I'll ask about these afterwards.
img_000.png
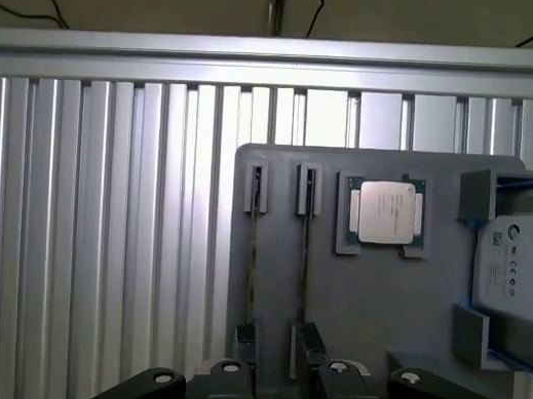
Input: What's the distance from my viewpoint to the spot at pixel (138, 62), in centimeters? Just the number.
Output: 30.1
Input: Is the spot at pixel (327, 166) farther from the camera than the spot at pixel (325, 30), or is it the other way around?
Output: spot at pixel (325, 30)
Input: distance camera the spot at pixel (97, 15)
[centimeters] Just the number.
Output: 113.3
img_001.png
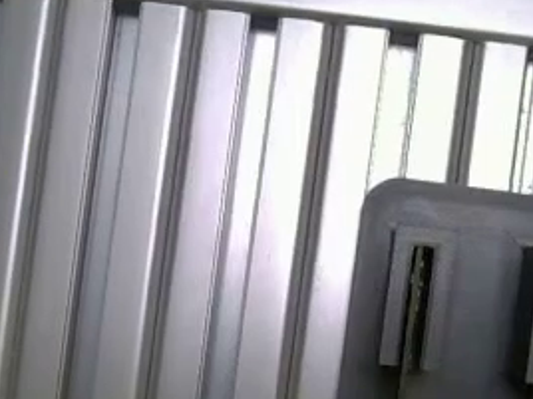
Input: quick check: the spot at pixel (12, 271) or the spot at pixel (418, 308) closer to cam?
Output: spot at pixel (418, 308)
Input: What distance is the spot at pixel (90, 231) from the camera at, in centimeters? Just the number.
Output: 22.9
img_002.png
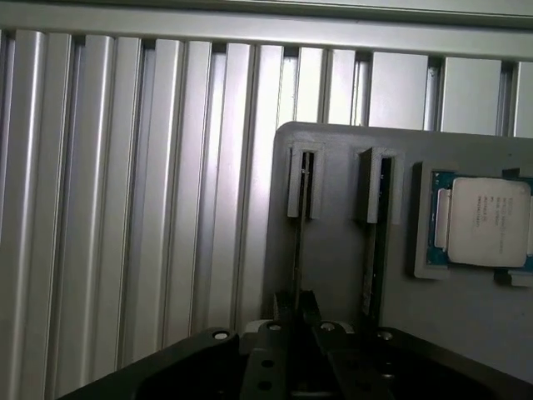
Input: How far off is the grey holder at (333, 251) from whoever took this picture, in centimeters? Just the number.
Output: 17.2
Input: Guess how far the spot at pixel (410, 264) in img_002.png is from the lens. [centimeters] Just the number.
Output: 17.0
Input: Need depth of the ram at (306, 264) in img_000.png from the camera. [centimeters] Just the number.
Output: 28.6
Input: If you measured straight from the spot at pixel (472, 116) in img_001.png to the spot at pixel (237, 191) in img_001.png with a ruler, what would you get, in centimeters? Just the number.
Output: 7.0
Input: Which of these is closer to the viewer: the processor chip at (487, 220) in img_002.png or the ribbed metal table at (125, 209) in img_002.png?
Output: processor chip
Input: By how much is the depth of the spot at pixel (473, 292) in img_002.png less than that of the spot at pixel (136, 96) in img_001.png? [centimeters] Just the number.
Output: 6.3
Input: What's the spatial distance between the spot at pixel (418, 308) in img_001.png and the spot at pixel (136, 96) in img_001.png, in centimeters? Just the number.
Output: 10.2
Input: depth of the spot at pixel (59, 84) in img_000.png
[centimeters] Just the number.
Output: 29.7
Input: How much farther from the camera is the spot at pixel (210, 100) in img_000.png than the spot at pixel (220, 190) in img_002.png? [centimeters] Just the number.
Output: 12.1
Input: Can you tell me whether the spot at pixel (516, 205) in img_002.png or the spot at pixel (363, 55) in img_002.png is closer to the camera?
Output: spot at pixel (516, 205) in img_002.png
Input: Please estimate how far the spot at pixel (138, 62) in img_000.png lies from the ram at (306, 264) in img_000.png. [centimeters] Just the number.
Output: 19.3
